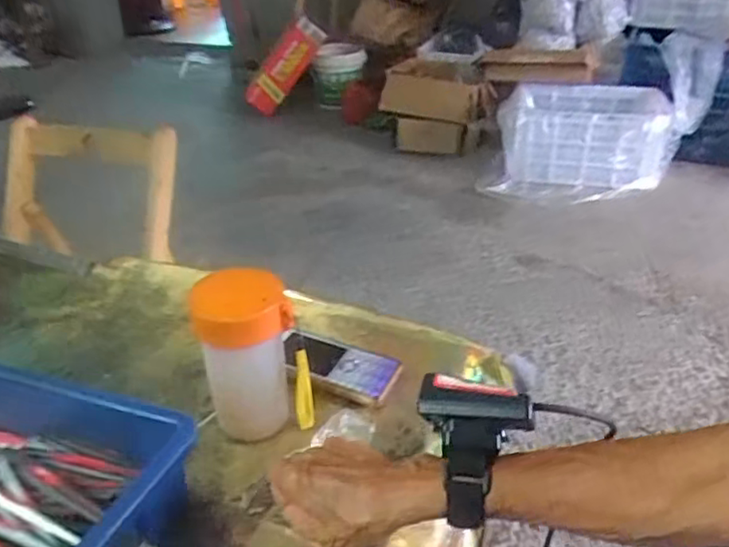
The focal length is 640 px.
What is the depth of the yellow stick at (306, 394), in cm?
51.3
